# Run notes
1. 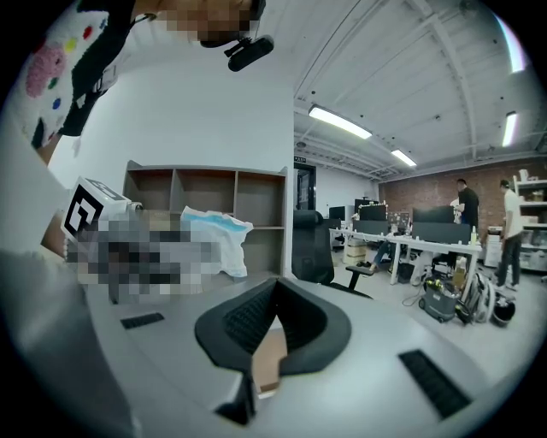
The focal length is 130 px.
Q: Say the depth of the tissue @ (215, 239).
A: Around 0.5 ft.
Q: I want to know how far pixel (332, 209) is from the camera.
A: It's 11.1 ft away.
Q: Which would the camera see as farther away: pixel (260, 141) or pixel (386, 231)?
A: Pixel (386, 231).
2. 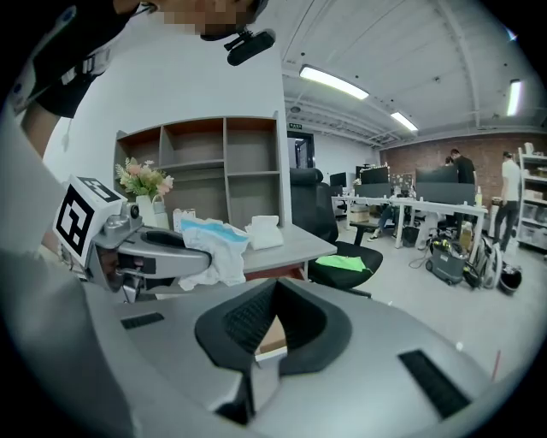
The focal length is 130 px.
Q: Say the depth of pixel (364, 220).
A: It's 8.4 ft away.
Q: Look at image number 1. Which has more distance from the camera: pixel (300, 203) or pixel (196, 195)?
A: Pixel (300, 203) is the farther one.
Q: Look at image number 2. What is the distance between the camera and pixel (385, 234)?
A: The depth is 7.0 ft.
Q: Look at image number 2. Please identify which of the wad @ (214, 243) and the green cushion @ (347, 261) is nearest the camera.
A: The nearer one is the wad.
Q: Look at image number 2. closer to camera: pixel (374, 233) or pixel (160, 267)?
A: Pixel (160, 267) is closest.
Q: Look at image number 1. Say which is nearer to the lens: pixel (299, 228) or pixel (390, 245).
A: Pixel (299, 228) sits closer.
